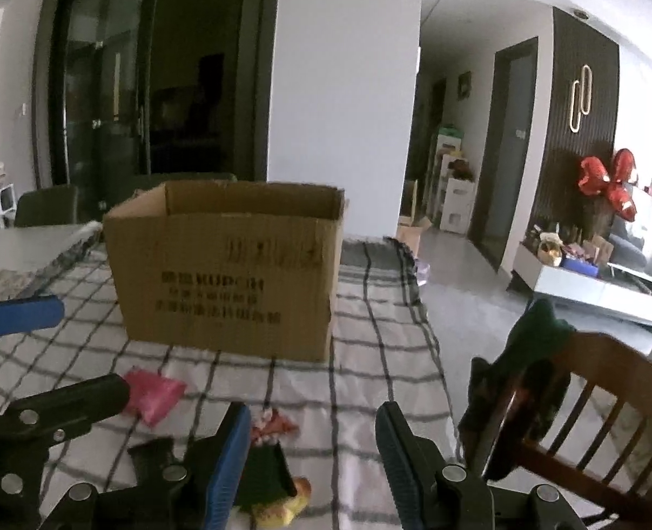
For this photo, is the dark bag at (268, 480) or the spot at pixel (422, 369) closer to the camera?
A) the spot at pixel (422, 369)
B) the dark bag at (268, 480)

B)

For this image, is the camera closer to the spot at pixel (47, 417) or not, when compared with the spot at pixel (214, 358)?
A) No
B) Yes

B)

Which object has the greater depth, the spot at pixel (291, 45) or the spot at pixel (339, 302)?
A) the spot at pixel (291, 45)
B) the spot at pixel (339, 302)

A)

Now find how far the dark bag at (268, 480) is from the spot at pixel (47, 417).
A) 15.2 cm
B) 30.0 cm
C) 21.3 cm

A)

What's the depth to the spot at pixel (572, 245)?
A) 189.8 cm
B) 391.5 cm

A)

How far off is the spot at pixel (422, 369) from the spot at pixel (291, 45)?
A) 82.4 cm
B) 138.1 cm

B)

